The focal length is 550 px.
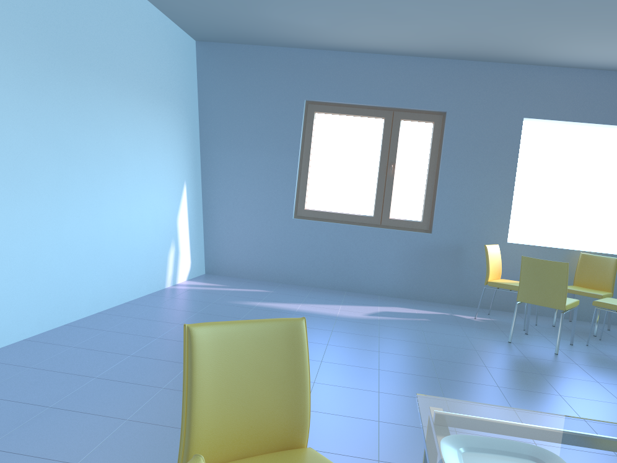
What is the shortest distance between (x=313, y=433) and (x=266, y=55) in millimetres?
4433

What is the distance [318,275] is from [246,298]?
44.8 inches

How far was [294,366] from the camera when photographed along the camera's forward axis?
1.43 metres

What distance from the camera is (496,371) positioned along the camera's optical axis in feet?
11.7

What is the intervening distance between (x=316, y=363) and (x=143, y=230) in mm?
2011

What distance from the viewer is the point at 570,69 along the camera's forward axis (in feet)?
17.9

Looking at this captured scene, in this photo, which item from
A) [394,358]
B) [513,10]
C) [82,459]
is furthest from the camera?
[513,10]

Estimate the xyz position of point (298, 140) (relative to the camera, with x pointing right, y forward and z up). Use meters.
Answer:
(-0.10, 5.84, 0.97)

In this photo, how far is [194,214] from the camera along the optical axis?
574 centimetres

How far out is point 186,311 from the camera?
4281 millimetres

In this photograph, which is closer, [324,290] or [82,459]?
[82,459]

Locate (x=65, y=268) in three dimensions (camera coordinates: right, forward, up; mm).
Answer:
(-1563, 3527, -239)

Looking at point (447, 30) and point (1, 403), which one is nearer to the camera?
point (1, 403)

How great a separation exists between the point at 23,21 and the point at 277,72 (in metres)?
3.11

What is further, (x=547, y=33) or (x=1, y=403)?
(x=547, y=33)

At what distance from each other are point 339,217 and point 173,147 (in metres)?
1.86

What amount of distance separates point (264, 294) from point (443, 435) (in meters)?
4.23

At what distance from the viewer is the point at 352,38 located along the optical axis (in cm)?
521

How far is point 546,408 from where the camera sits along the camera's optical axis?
2.98 m

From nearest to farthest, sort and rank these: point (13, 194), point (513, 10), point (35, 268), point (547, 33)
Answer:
point (13, 194) < point (35, 268) < point (513, 10) < point (547, 33)

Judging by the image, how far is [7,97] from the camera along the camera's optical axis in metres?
2.88

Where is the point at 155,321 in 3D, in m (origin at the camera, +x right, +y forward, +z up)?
(-1.08, 3.89, -0.64)

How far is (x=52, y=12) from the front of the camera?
331cm
